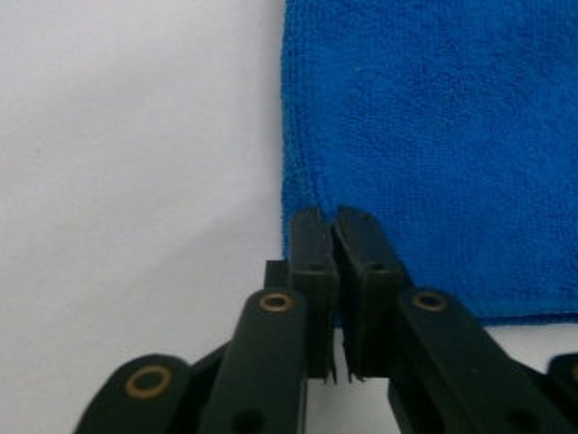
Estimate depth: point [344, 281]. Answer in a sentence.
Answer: That's 0.084 m.
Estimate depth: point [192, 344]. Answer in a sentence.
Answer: That's 0.109 m.
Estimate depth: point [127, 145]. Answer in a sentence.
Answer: That's 0.128 m.
